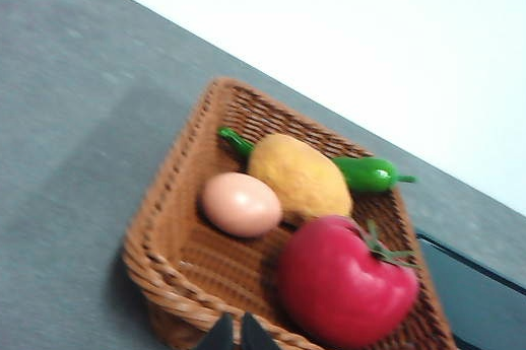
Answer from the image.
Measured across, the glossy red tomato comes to 7.7 cm.
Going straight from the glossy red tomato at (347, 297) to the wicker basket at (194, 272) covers 9.5 cm.
